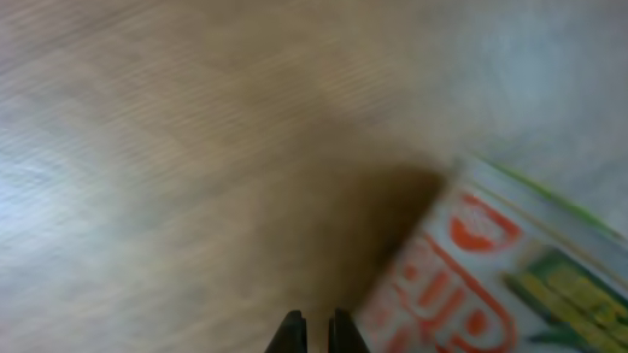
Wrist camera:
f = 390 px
lens-to-spot at [326, 151] distance ... 13.8 centimetres
the spot at [71, 189] to the spot at [6, 87] dist ... 3.6 centimetres
distance from camera to the spot at [39, 142] ... 12.5 centimetres
distance camera to the spot at [6, 87] ... 12.2 centimetres
the spot at [71, 189] distance to camera ... 12.8 centimetres
